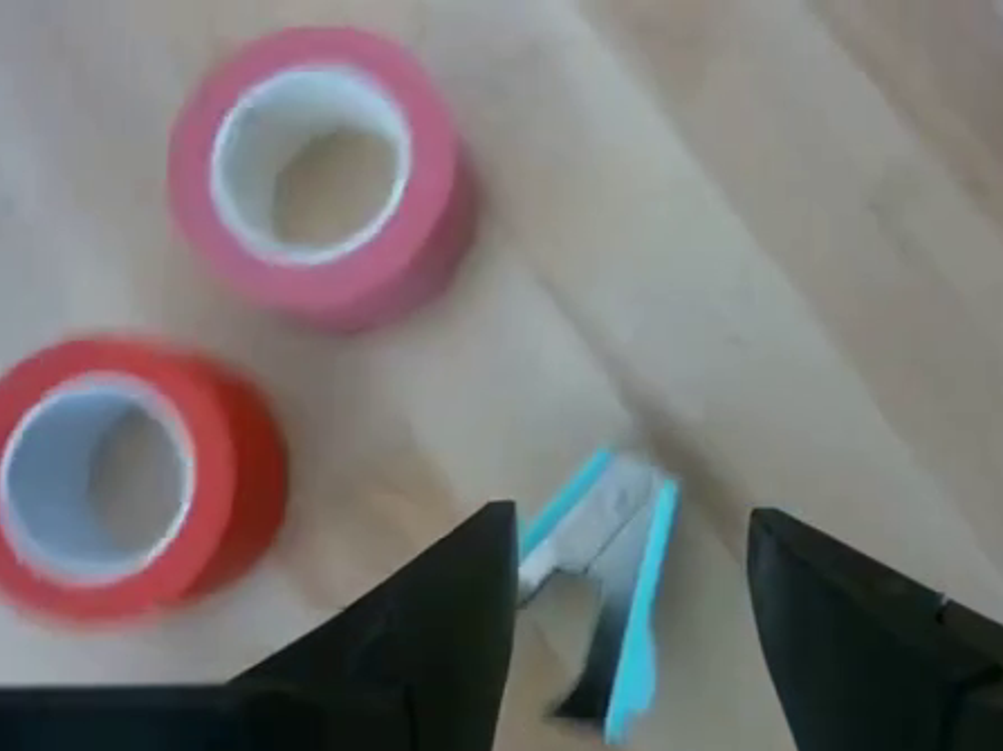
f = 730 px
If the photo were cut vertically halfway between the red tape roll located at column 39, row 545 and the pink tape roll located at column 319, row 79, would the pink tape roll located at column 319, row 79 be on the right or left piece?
right
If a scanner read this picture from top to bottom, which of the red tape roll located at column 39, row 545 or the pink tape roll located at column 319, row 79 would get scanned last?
the red tape roll
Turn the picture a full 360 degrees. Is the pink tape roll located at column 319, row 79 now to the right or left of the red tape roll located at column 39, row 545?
right
